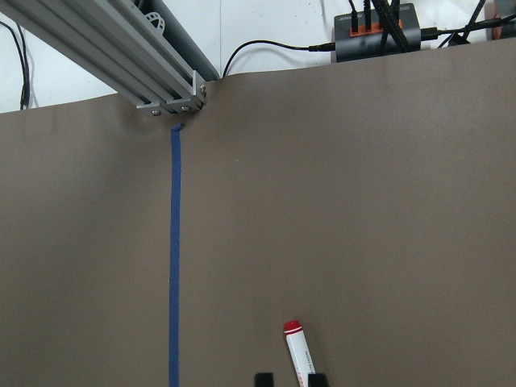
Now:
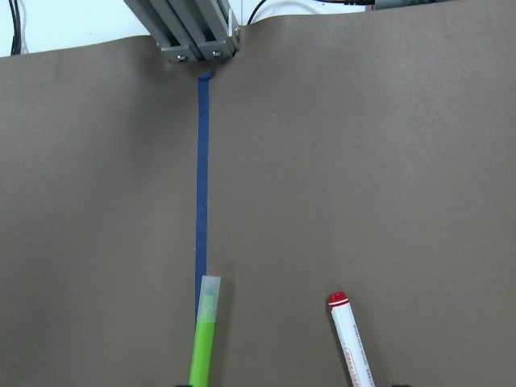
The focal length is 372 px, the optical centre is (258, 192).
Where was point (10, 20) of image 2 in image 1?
[20, 70]
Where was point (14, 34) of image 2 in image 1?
[24, 83]
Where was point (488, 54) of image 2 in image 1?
[423, 102]
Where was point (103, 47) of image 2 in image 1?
[91, 103]
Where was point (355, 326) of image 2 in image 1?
[307, 352]
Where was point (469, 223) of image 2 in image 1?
[407, 257]
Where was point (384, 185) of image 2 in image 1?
[332, 223]
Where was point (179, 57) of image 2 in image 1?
[153, 112]
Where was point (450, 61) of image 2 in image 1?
[389, 109]
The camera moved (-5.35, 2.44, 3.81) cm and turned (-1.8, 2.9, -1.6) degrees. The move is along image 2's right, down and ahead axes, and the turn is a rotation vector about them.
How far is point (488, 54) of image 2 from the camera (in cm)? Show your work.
Same point in image 1: (423, 102)
Lens distortion: small
With the camera's turn undone = (423, 102) rotated by (1.8, -2.9, 1.6) degrees = (405, 96)
Shift in x = 405 − 488 = -83 px
Pixels from centre = 405 − 258 = 147 px
Depth = (focal length × move right − pixels from centre × move ahead) / shift = (372 × (-5.35) − 147 × 3.81) / (-83) = (-1990.2 − 560.07) / (-83) = -2550.27 / (-83) = 30.7 cm
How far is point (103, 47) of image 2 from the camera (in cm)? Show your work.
Same point in image 1: (91, 103)
Lens distortion: small
With the camera's turn undone = (91, 103) rotated by (1.8, -2.9, 1.6) degrees = (69, 83)
Shift in y = 83 − 47 = 36 px
Pixels from centre = 83 − 192 = -109 px
Depth = (focal length × move down − pixels from centre × move ahead) / shift = (372 × 2.44 − (-109) × 3.81) / 36 = (907.68 − (-415.29)) / 36 = 1322.97 / 36 = 36.7 cm
